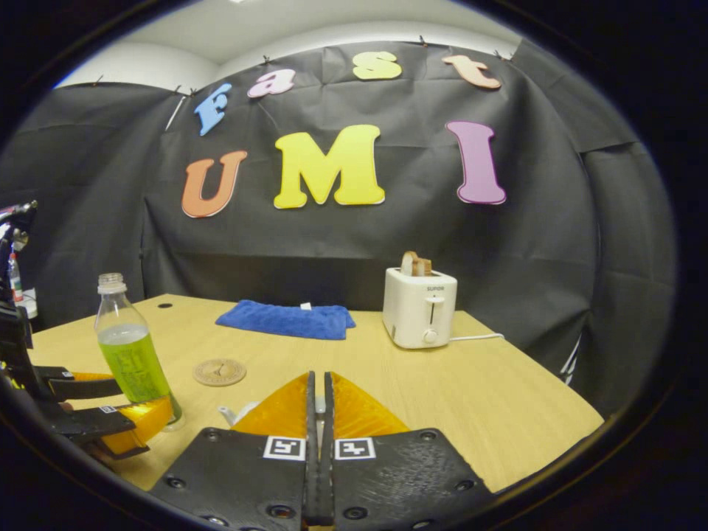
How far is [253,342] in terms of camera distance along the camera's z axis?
1.495 feet

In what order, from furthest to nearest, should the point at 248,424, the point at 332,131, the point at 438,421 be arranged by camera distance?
the point at 332,131 > the point at 438,421 > the point at 248,424

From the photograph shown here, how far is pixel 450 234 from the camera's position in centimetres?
65.9

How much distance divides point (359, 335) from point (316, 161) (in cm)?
61.3

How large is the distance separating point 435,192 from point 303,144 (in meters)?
0.472

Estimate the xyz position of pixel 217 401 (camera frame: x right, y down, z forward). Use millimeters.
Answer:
(-175, 201, 233)

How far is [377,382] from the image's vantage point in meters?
0.335

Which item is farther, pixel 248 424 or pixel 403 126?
pixel 403 126

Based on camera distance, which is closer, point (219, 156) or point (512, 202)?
point (512, 202)

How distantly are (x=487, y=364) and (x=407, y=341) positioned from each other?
17.7cm

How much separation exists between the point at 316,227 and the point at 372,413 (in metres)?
0.696

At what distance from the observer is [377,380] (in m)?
0.342

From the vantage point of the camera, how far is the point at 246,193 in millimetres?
788

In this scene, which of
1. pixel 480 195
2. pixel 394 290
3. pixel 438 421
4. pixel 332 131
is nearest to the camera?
pixel 438 421

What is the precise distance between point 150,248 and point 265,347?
985 millimetres

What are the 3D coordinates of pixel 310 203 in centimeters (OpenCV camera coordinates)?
(-13.1, -22.5, 74.2)

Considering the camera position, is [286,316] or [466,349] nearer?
[466,349]

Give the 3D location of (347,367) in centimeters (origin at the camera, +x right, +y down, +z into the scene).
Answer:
(-0.6, 19.7, 38.4)

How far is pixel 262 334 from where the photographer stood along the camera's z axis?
1.663 feet

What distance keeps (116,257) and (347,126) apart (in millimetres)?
1202

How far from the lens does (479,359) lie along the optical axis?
1.301 ft

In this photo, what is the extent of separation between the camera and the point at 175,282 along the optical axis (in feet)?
2.900

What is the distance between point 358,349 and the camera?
0.461 metres
